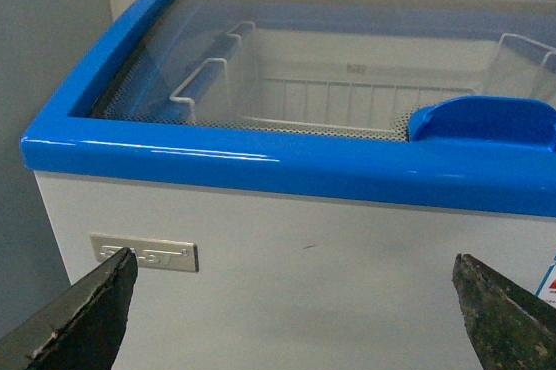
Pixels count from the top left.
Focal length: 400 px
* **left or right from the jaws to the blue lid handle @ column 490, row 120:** right
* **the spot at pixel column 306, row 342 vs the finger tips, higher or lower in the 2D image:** lower
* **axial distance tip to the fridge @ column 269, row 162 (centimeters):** 11.3
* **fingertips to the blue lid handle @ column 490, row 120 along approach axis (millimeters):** 132
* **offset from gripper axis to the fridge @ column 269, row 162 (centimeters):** left 0.3 / down 2.9
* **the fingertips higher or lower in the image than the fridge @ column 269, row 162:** lower
